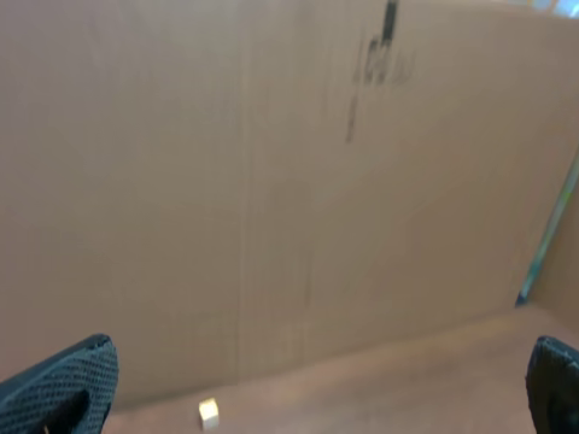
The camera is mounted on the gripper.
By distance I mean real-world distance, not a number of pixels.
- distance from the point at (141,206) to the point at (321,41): 0.361 m
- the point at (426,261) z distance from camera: 0.865 m
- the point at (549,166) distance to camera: 0.868 m
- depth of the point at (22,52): 0.472 m
